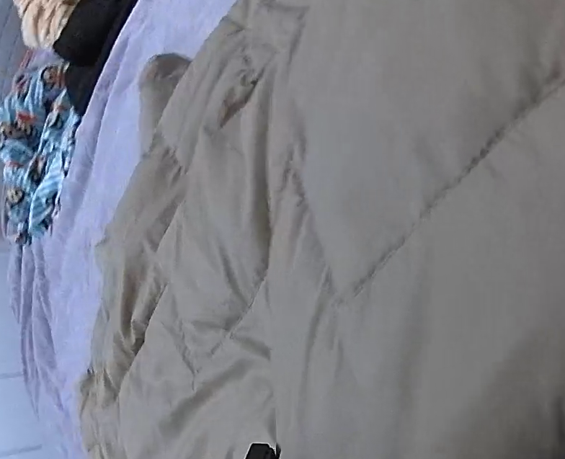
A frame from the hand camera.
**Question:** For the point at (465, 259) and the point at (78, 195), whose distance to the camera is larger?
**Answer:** The point at (78, 195).

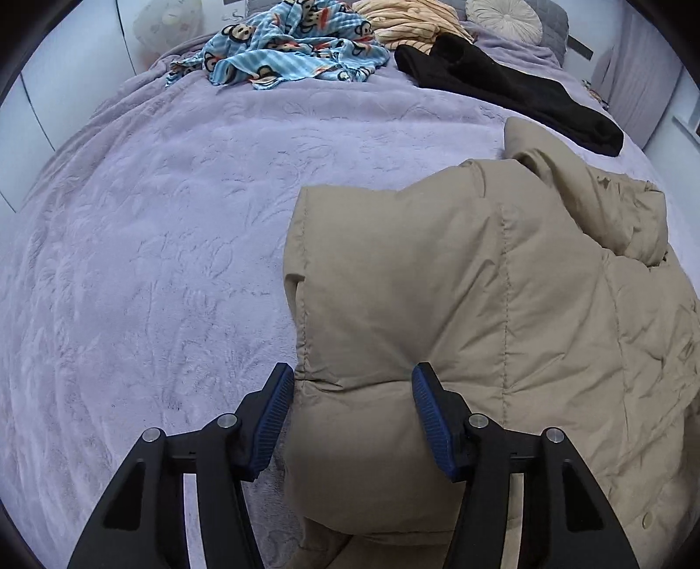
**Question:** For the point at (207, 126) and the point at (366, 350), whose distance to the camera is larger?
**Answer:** The point at (207, 126).

